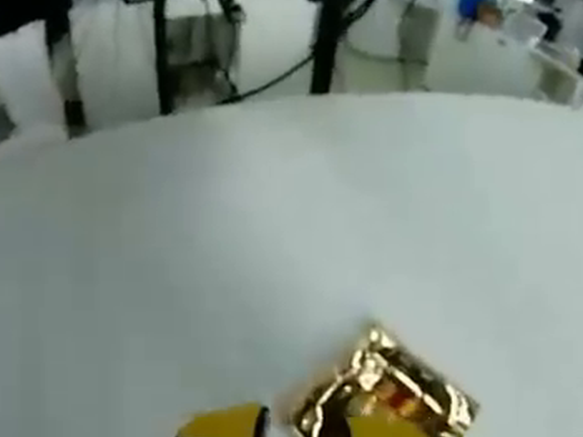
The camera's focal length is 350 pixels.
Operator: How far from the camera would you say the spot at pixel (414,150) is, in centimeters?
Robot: Approximately 28 cm.
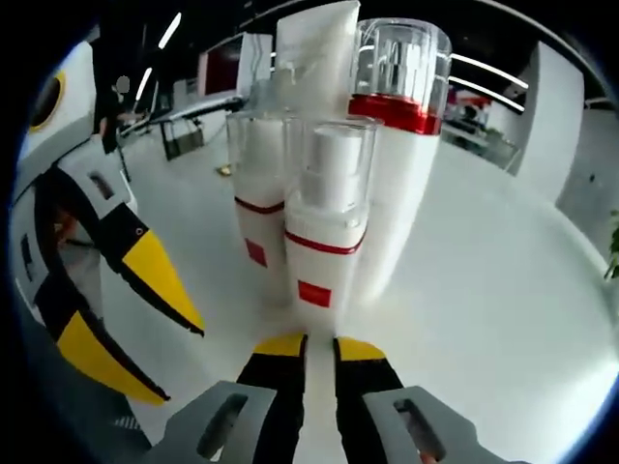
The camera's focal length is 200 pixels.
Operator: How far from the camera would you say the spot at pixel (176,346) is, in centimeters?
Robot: Approximately 10 cm.
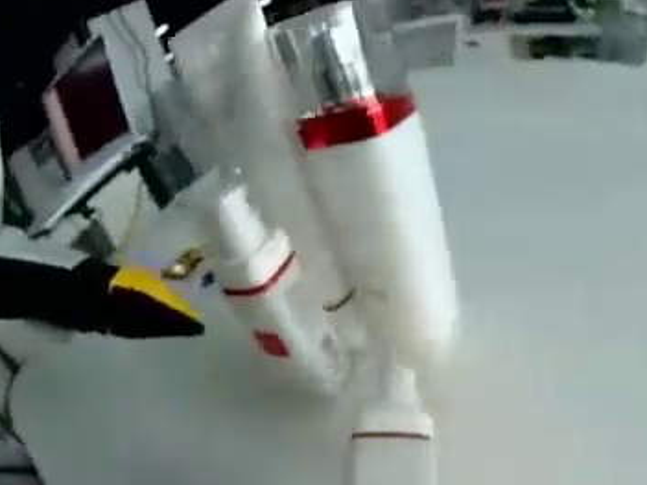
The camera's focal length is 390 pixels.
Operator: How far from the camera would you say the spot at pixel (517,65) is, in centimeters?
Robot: Approximately 83 cm.
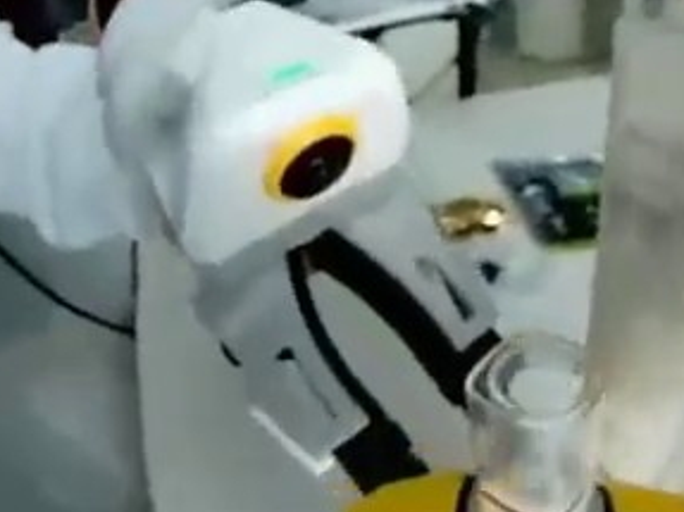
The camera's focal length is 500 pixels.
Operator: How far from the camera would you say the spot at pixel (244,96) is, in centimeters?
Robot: Approximately 11 cm.
